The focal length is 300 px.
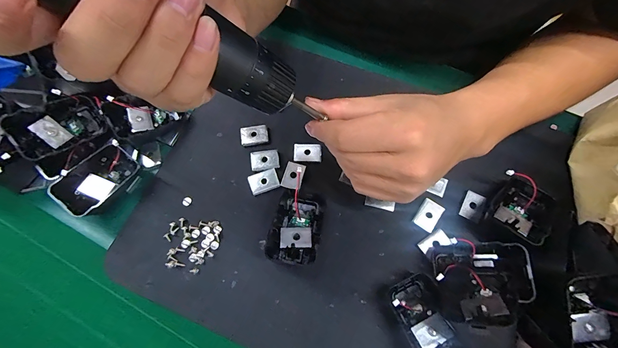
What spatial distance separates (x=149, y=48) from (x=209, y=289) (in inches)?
8.56

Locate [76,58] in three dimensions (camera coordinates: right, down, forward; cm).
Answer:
(-8.9, -4.4, 11.5)

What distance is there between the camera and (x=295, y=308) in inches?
10.41

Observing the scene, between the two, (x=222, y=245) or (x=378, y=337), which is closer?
(x=378, y=337)

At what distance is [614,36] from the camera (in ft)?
0.807

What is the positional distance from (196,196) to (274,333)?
0.147 meters

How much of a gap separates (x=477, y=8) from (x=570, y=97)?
4.58 inches

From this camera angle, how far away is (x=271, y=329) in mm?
260

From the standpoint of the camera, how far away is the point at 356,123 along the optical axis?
195 mm

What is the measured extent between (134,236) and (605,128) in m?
0.442

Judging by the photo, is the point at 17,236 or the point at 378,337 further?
the point at 17,236

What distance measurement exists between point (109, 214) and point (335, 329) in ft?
0.816

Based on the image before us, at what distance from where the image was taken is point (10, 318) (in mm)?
1176

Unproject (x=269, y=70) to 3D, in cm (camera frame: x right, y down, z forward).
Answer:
(-2.2, -5.7, 16.5)

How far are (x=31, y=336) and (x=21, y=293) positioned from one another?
0.173 meters

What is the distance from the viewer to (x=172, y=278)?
27.5 centimetres

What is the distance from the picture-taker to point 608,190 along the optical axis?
10.26 inches

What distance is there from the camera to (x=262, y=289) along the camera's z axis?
270mm

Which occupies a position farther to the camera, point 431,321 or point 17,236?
point 17,236

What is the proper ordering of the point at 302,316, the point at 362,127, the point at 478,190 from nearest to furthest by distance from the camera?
the point at 362,127, the point at 302,316, the point at 478,190

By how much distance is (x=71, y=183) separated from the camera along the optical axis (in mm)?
280

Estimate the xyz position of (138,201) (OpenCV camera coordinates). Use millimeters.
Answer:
(-173, 28, 306)

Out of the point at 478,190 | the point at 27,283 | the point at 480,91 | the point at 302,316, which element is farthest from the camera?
the point at 27,283
